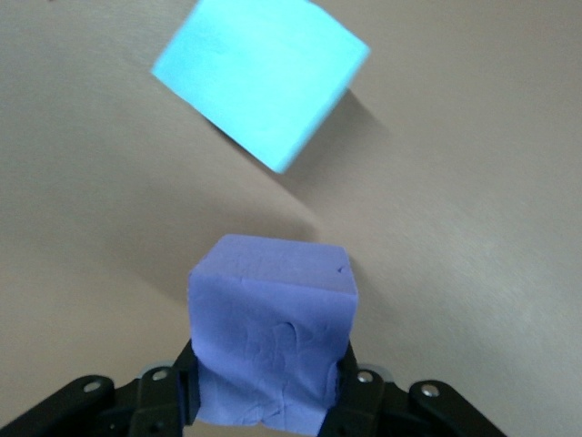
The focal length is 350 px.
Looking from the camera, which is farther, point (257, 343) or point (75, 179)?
point (75, 179)

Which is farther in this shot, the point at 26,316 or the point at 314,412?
the point at 26,316

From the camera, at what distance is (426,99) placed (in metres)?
0.19

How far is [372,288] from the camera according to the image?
20.2 cm

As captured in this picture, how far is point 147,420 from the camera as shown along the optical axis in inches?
3.45

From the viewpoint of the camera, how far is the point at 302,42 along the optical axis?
0.13 m

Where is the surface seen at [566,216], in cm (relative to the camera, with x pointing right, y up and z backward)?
(15.1, 0.3, -19.4)

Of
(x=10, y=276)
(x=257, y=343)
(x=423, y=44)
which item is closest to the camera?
(x=257, y=343)

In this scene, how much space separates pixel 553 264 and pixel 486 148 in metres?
0.08

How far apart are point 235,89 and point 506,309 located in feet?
0.62

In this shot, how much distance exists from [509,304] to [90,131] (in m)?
0.26

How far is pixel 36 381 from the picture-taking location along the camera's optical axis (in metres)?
0.21

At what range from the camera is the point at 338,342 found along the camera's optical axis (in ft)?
0.39

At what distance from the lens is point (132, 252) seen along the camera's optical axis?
0.20 metres

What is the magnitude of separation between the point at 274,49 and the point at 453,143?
113 millimetres

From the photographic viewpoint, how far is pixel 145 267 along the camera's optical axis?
0.20 m

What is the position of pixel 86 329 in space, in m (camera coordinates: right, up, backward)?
(-0.124, -0.064, -0.209)

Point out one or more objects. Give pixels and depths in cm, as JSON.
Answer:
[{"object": "purple block", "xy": [273, 328], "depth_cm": 11.9}, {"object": "cyan block", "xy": [259, 77], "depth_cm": 13.0}]
